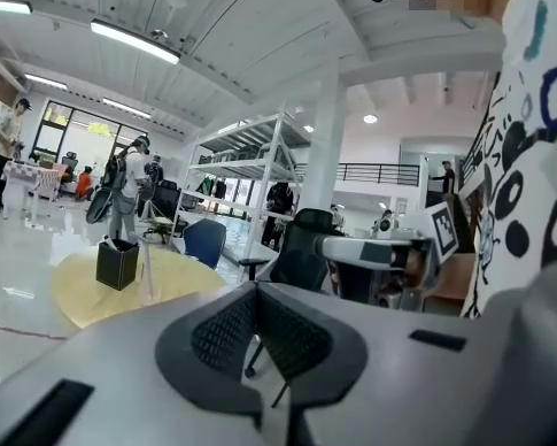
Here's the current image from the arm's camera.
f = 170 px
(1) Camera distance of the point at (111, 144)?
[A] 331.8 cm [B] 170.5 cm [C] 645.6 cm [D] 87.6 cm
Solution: A
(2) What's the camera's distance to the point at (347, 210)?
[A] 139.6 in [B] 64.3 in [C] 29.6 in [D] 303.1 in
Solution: D
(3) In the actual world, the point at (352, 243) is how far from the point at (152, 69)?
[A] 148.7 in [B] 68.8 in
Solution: A
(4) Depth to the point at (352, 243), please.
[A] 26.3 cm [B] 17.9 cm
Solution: B
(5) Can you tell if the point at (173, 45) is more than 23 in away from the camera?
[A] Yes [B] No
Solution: A
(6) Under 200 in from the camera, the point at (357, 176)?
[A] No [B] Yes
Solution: A
